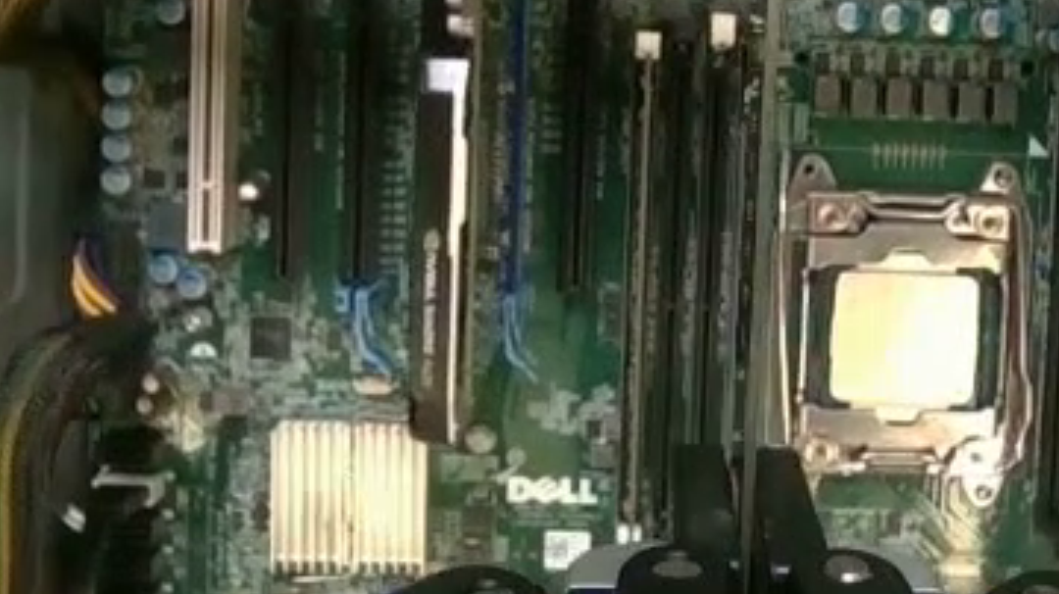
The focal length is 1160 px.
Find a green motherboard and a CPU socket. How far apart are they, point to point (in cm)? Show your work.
Green motherboard: pixel (698, 19), depth ≈ 32.0 cm
CPU socket: pixel (901, 319), depth ≈ 33.4 cm
Offset in the image plane ≈ 10.4 cm
Depth offset = 33.4 - 32.0 = 1.4 cm
Distance = √(offset in the image plane² + depth offset²) = √(10.4² + 1.4²) = 10.5 cm
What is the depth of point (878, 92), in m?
0.334
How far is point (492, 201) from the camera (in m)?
0.285
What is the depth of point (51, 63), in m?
0.300
